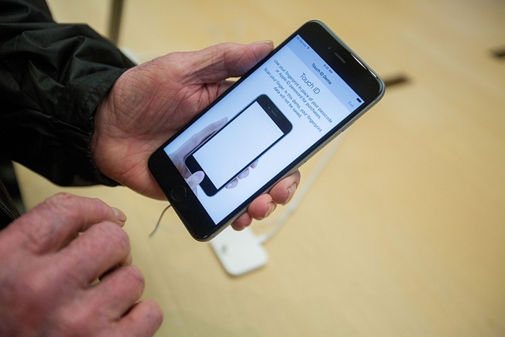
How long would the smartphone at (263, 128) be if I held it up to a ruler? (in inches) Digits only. 6.1
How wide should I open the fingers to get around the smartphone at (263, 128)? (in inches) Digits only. 2.7
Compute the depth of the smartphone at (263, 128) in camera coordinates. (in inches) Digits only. 11.5
